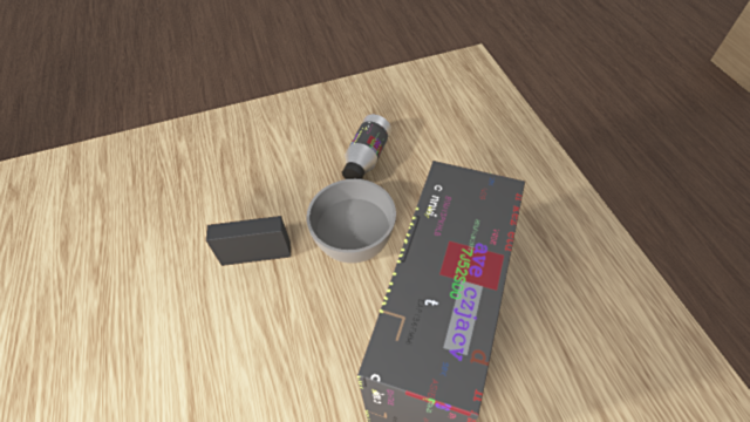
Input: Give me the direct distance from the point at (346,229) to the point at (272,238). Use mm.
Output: 101
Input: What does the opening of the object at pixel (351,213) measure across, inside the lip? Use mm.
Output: 106
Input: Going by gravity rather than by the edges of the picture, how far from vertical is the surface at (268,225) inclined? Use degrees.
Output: 89
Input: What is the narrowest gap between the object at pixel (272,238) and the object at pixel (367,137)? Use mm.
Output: 117
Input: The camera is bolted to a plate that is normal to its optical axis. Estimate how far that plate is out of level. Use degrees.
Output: 35
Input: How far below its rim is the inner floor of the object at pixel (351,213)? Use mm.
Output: 32
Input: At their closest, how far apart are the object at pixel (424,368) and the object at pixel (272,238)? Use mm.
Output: 160
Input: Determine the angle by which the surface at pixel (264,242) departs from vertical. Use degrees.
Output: 0
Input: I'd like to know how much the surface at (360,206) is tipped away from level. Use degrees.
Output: 0
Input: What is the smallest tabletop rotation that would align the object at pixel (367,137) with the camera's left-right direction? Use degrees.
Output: 69
